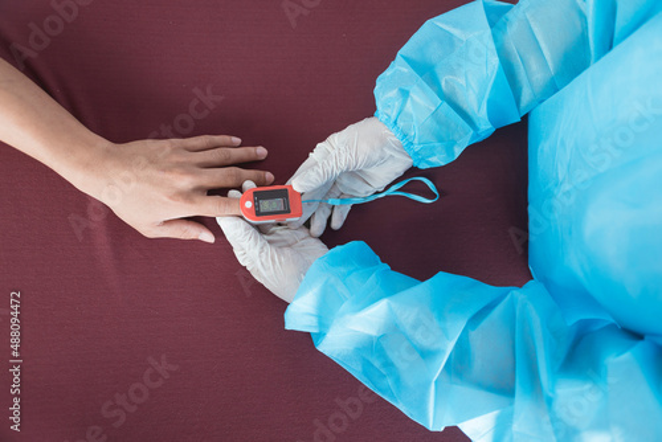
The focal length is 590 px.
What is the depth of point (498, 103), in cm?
53.8
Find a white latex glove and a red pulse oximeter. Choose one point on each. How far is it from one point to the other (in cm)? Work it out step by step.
White latex glove: at (348, 171), depth ≈ 63.0 cm
Red pulse oximeter: at (272, 204), depth ≈ 58.3 cm
Offset in the image plane ≈ 8.6 cm
Depth offset = 63.0 - 58.3 = 4.7 cm
Straight-line distance = √(offset in the image plane² + depth offset²) = √(8.6² + 4.7²) = 9.8 cm
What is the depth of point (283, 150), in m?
0.653
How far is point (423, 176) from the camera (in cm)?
64.7
